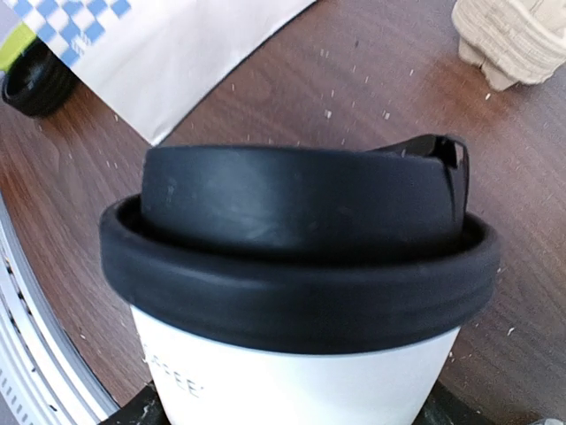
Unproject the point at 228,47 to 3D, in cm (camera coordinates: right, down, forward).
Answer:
(-5.1, -14.1, 23.0)

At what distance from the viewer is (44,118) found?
0.260m

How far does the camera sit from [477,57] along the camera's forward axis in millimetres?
217

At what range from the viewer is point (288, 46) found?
25.2 cm

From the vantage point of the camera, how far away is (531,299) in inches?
6.94

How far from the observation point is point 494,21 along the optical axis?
15.9cm

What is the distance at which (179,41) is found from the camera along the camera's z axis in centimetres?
19.1

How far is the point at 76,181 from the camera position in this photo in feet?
0.758

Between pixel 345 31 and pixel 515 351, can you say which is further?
pixel 345 31

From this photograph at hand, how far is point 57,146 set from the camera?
0.245m

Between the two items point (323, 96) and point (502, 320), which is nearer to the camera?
point (502, 320)

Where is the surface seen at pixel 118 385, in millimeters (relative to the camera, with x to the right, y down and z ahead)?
(-132, 137, 181)

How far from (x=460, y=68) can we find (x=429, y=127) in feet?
0.288

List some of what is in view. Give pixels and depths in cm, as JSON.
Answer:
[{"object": "takeout coffee cup", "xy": [292, 373], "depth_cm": 3.7}, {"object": "black domed lid", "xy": [301, 240], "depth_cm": 3.5}]

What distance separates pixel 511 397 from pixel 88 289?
35.0 centimetres

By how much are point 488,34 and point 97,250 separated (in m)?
0.361

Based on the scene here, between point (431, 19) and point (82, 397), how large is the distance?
1.638 feet

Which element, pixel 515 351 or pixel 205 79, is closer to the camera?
pixel 515 351
